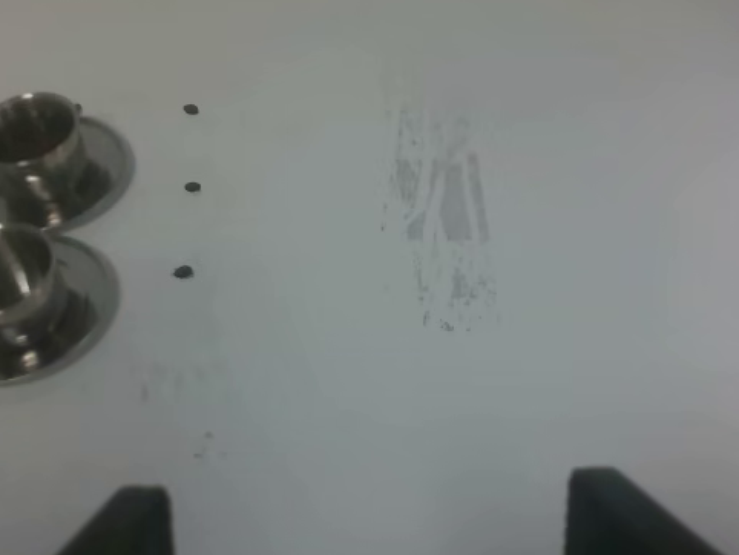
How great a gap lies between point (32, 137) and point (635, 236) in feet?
1.09

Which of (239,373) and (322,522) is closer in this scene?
(322,522)

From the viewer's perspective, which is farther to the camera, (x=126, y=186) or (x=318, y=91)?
(x=318, y=91)

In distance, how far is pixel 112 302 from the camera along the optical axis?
46.6cm

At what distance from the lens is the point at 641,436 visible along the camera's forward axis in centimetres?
40.6

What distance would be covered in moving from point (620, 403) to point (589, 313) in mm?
50

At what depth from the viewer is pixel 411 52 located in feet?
1.93

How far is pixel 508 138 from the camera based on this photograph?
0.53m

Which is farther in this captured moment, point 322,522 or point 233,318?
point 233,318

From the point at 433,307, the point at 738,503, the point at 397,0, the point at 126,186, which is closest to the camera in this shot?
the point at 738,503

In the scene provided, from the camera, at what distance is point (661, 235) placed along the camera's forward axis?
0.48 m

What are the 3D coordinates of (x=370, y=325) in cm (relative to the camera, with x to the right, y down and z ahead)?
(0.0, 2.4, 44.9)

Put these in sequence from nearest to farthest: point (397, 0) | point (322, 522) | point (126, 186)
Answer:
1. point (322, 522)
2. point (126, 186)
3. point (397, 0)

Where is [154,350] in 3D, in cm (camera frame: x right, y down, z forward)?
(-10.6, 3.6, 44.8)

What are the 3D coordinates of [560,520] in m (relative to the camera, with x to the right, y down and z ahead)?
(0.078, 0.099, 0.382)

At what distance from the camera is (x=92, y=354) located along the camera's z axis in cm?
44.9

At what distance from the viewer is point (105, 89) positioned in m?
0.58

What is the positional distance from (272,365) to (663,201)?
8.72 inches

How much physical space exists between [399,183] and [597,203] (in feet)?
0.34

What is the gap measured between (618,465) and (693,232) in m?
0.14

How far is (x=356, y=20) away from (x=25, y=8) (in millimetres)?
238

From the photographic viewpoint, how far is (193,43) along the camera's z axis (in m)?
0.61

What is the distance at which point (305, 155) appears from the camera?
532 millimetres
